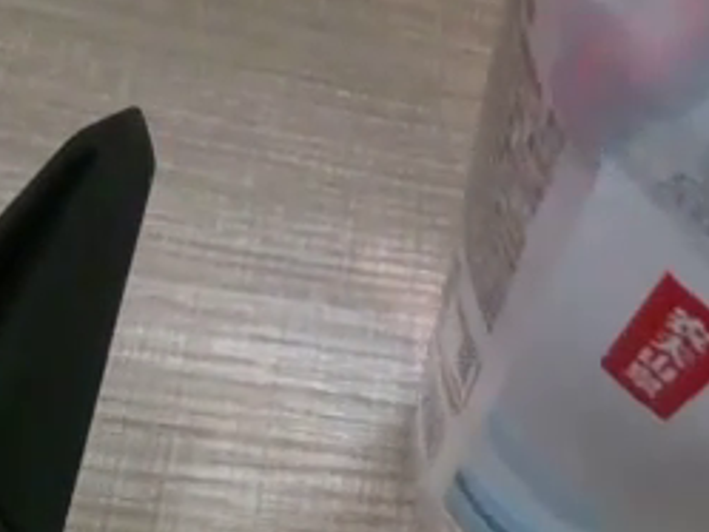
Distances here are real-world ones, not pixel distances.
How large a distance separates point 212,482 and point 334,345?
3.5 centimetres

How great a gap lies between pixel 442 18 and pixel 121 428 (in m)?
0.124

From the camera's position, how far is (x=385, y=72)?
22.0cm

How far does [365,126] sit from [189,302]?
58 mm

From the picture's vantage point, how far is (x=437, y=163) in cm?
21.1

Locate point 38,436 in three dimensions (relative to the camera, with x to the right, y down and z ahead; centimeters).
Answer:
(-2.9, 1.6, 9.0)

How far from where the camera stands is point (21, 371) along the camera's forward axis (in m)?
0.086

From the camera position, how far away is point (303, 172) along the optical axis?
207mm

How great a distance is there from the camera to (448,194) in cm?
20.8

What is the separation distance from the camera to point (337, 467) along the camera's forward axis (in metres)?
0.182

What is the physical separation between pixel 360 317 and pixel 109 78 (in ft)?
0.256

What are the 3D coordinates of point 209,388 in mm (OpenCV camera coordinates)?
(-27, 23, 185)

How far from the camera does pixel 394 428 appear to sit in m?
0.187

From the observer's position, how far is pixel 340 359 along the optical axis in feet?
0.626

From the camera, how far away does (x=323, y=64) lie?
0.717ft

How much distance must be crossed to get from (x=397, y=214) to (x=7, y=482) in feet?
0.430

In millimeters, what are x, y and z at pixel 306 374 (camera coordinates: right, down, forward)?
(-9, 21, 189)
